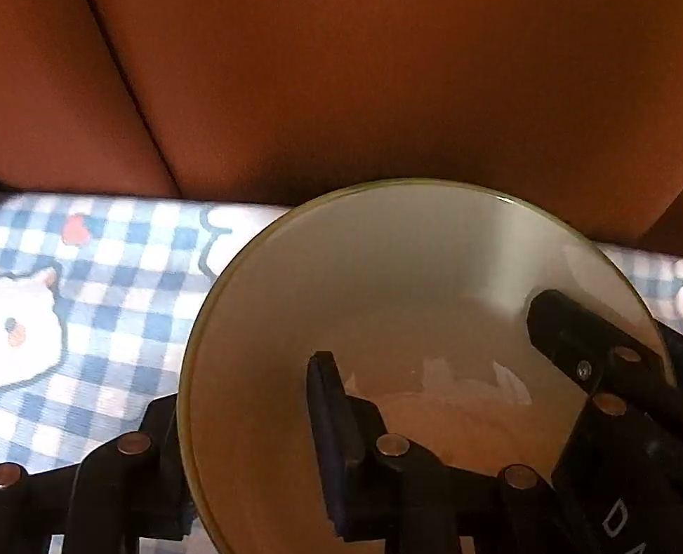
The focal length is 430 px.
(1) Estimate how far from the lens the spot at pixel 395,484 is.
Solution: About 7.4 cm
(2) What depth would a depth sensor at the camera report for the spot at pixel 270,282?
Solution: About 11.7 cm
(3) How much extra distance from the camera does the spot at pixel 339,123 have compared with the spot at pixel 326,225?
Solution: About 8.9 cm
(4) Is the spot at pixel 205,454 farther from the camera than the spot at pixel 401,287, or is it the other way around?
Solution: The spot at pixel 401,287
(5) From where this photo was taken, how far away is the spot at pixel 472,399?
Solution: About 14.4 cm
